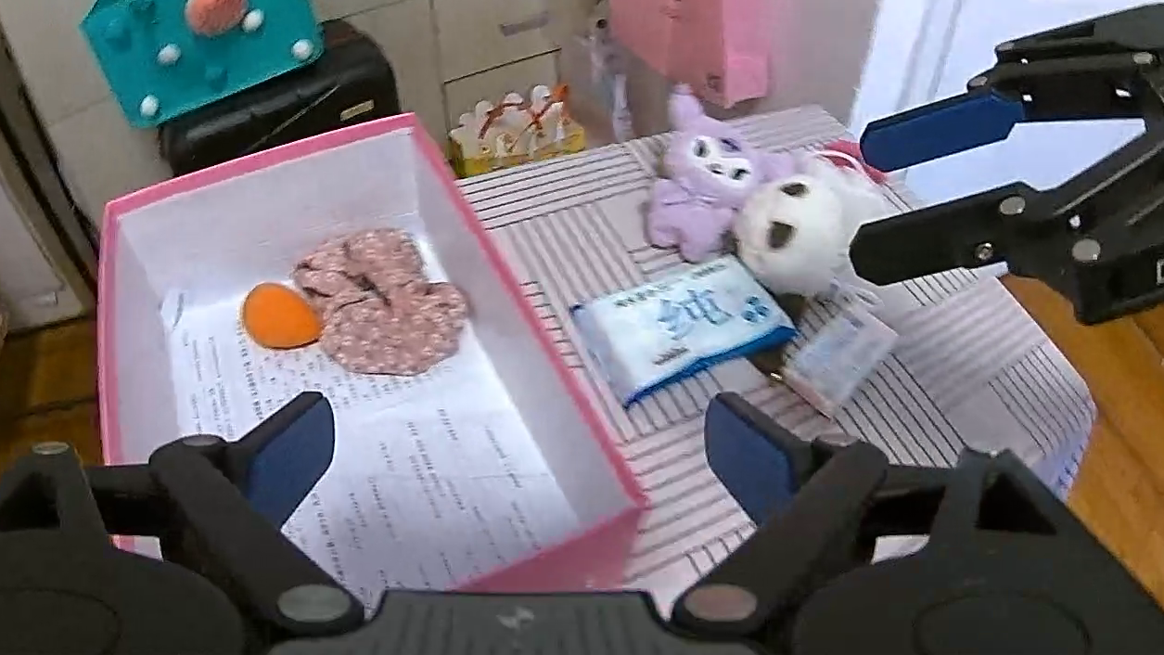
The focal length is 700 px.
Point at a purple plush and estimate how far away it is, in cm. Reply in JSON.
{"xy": [712, 168], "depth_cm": 46.7}
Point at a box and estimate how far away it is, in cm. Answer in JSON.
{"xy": [480, 473], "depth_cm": 36.0}
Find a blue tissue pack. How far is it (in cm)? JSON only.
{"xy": [655, 335], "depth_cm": 41.4}
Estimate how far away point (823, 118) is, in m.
0.61
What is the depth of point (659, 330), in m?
0.42
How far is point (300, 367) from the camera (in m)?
0.41
